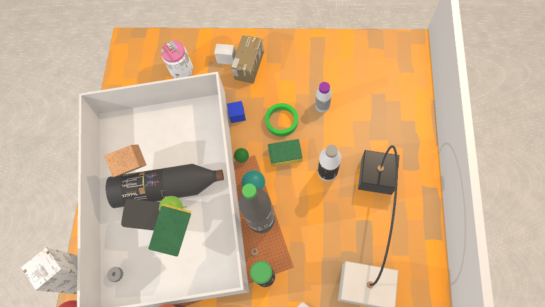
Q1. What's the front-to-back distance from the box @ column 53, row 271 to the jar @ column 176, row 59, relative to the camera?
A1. 27.7 cm

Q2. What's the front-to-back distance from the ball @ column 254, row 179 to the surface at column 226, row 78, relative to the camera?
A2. 19.1 cm

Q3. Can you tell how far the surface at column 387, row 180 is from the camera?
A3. 115.5 cm

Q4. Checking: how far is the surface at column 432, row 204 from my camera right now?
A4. 119.5 cm

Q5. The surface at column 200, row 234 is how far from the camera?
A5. 120.2 cm

